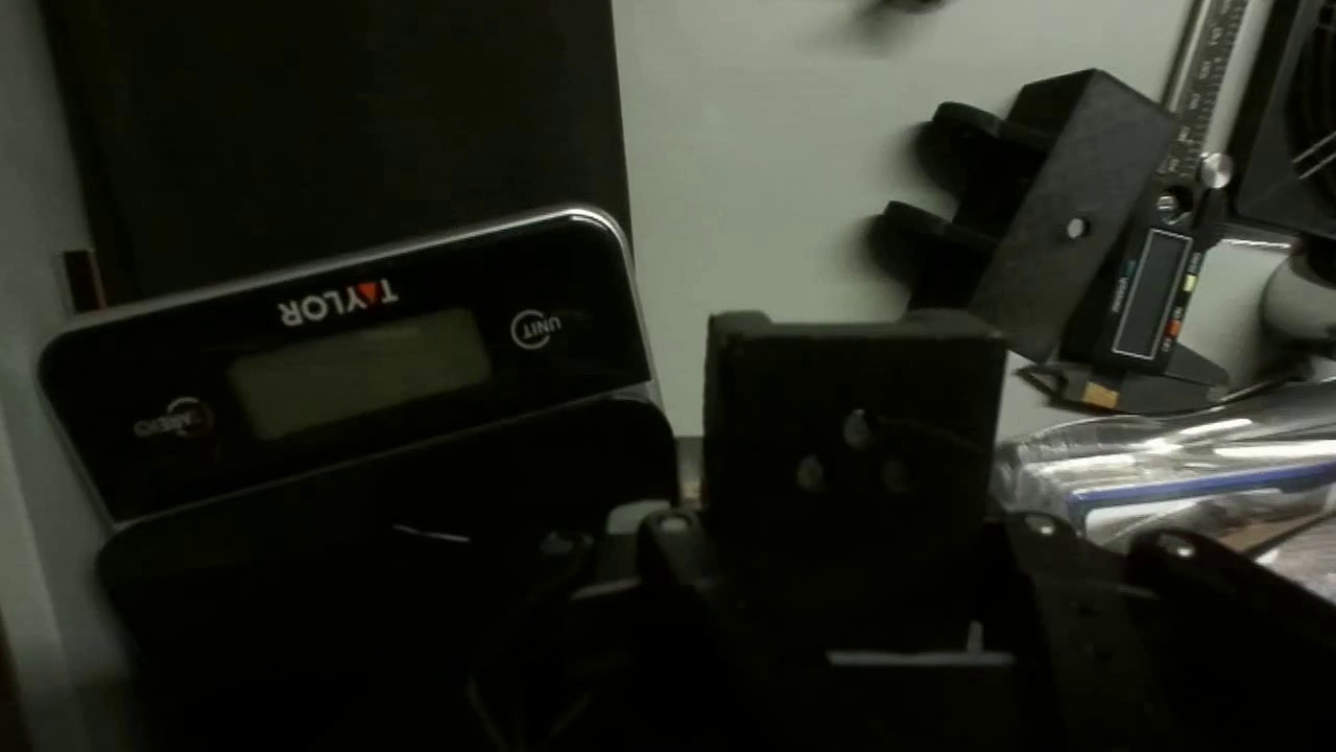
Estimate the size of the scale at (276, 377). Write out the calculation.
Physical size ≈ 14.5 cm
Edges: (64, 429), (635, 297)
Size in the image = sqrt((635 - 64)^2 + (429 - 297)^2) = 586 px
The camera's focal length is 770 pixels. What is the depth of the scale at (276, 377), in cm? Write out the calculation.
Distance = focal length * physical size / size in the image = 770 * 14.5 / 586 = 19.1 cm
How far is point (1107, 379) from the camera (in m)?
0.257
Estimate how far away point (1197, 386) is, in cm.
26.1
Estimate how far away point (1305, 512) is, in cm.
22.6
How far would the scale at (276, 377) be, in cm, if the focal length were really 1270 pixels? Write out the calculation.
Distance = focal length * physical size / size in the image = 1270 * 14.5 / 586 = 31.4 cm
